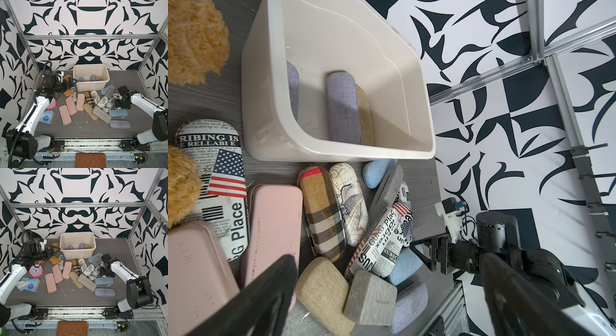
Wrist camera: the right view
### To line the tool tip up with the cream storage box at column 269, row 81, do you move up or down in the image?
A. up
B. down
A.

### Do we move right or left to line up with the cream storage box at column 269, row 81?
A. left
B. right
A.

### What's the approach distance from the fingertips to the cream storage box at column 269, row 81?
A. 5.5 centimeters
B. 11.7 centimeters
C. 25.0 centimeters
B.

